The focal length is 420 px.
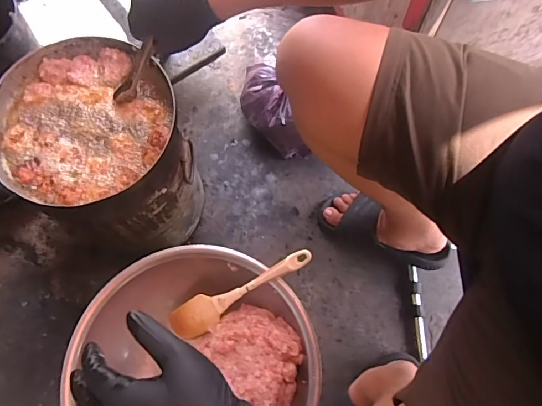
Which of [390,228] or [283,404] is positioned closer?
[283,404]

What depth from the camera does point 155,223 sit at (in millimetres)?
755

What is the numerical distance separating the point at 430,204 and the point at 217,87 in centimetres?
70.1

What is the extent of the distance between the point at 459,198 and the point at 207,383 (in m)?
0.379

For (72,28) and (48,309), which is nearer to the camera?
(48,309)

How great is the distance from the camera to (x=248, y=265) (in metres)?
0.573

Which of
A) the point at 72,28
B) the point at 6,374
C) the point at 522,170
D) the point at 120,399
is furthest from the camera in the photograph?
the point at 72,28

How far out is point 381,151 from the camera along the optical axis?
538mm

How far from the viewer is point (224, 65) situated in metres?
1.104

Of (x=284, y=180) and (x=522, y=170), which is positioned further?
(x=284, y=180)

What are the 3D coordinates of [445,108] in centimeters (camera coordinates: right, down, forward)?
(20.8, -11.2, 50.0)

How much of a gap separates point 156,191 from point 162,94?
0.156m

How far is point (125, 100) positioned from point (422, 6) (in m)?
0.461

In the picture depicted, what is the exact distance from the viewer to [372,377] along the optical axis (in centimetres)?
74.7

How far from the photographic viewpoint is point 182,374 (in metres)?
0.318

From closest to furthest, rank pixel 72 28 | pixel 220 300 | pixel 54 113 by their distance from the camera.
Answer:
pixel 220 300 < pixel 54 113 < pixel 72 28

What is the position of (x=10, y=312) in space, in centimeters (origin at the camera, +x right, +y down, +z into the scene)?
(-52.7, 22.1, 83.9)

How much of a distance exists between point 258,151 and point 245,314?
0.520 m

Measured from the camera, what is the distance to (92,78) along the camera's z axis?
684 mm

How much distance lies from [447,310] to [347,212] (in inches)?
11.29

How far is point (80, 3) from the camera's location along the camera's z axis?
3.344ft

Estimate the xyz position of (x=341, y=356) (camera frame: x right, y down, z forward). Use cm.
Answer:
(14.4, 31.3, 85.2)

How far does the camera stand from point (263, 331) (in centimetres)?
54.6
